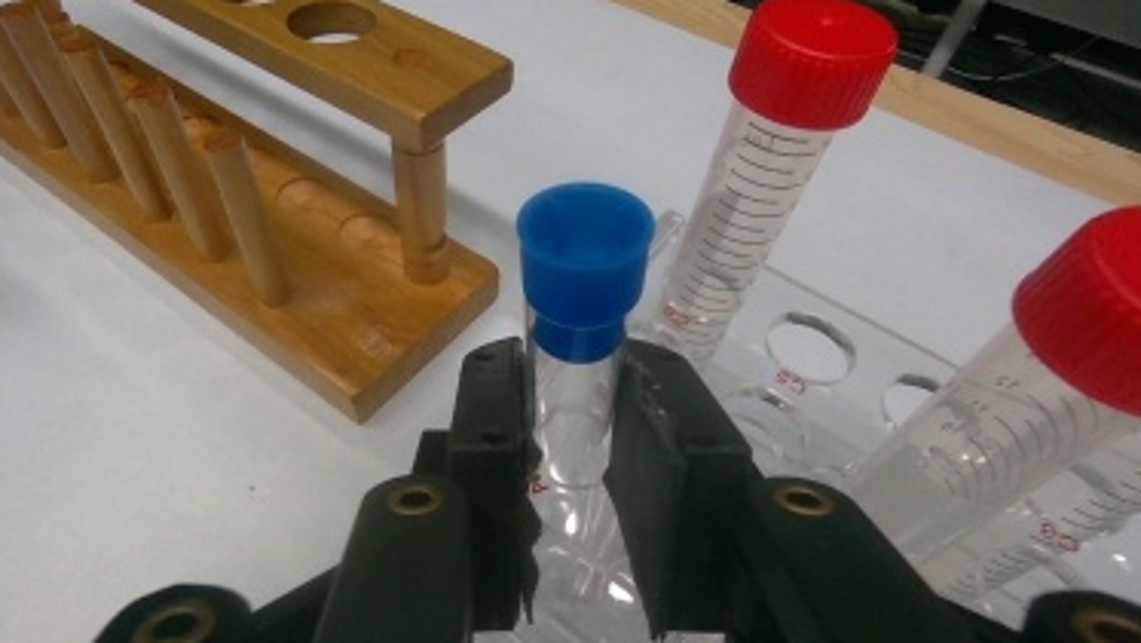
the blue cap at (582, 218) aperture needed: 0.012 m
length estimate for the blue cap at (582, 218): 0.019 m
